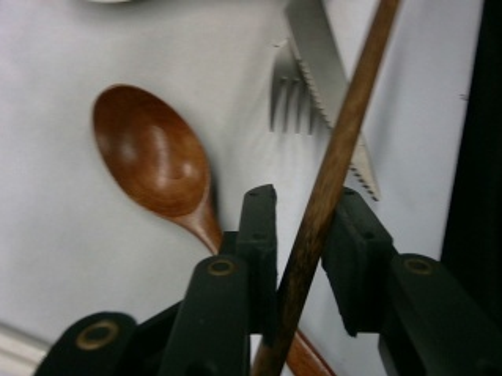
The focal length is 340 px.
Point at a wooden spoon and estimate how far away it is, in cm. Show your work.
Location: (151, 150)
Edges: (97, 99), (215, 217)
Span in pixels = √((215 - 97)² + (217 - 99)²) = 167 px
Real span ≈ 7.2 cm
Depth = focal length · real span / span in pixels = 340 · 7.2 / 167 = 14.7 cm
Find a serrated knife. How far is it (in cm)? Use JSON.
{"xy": [313, 43], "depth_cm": 15.7}
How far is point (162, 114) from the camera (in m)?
0.15
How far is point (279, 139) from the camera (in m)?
0.17
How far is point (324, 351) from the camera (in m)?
0.16
